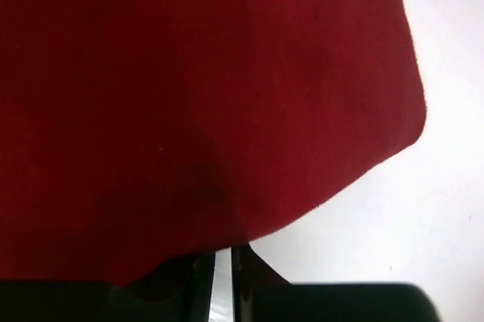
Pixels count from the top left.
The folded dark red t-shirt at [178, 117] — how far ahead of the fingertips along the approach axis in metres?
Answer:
0.008
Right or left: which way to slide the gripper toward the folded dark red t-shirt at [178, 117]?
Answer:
left
